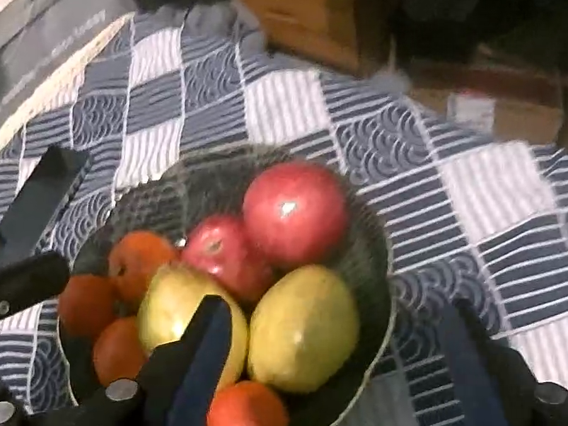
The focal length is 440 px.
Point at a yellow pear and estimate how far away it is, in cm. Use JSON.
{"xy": [303, 325], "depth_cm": 23.2}
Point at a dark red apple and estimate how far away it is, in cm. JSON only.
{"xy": [221, 248], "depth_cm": 27.5}
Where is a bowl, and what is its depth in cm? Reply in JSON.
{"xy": [209, 182], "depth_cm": 37.9}
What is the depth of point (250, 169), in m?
0.380
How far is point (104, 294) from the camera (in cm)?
26.7
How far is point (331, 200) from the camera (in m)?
0.267
